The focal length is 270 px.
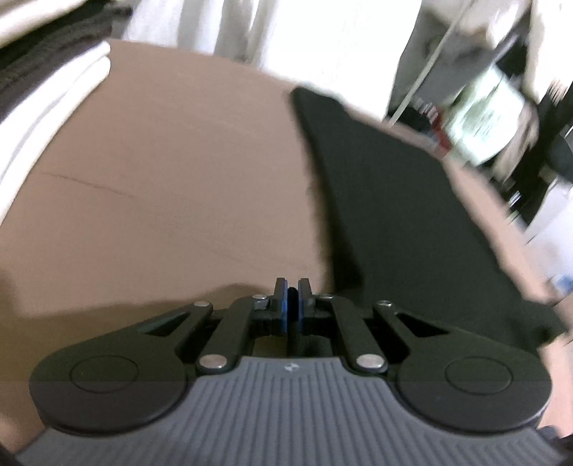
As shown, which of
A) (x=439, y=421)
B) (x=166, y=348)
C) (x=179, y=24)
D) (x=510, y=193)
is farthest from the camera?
(x=510, y=193)

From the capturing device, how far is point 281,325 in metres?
0.101

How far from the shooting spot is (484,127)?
862 millimetres

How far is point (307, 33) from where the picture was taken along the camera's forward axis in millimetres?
554

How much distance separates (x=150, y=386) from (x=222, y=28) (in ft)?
2.355

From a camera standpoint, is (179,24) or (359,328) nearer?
(359,328)

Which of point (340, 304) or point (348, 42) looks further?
point (348, 42)

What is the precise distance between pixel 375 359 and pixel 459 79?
986mm

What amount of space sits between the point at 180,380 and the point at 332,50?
0.751 metres

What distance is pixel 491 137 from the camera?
0.866 m

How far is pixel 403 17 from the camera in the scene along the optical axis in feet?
1.818

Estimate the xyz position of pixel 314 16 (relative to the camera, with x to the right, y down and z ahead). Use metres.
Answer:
(0.063, -0.533, 0.527)

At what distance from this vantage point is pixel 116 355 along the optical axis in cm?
5.6

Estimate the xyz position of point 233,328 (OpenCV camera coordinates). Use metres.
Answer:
(-0.018, 0.032, 0.080)

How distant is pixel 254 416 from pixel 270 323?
0.179 feet

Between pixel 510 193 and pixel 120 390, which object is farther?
pixel 510 193

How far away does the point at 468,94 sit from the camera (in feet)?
2.629

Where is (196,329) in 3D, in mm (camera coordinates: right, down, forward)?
(-30, 33, 79)

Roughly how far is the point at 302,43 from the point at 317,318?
68.4 centimetres

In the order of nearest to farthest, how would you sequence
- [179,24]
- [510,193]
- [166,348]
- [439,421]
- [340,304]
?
[439,421] < [166,348] < [340,304] < [179,24] < [510,193]

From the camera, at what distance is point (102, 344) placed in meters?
0.058

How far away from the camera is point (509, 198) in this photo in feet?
4.273

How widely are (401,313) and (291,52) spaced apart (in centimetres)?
67.5
